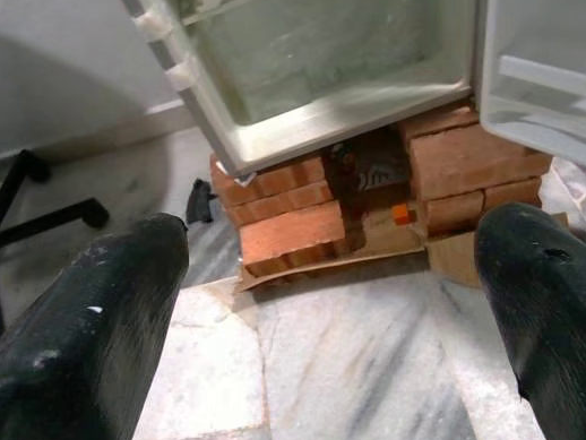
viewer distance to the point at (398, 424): 0.736 meters
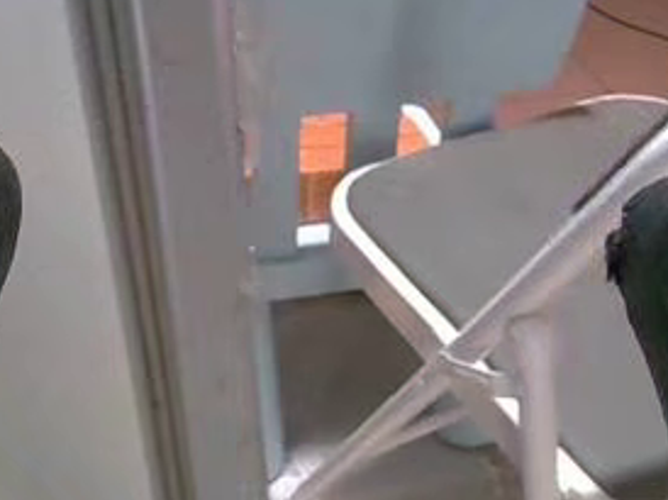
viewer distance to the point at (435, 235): 0.813 meters
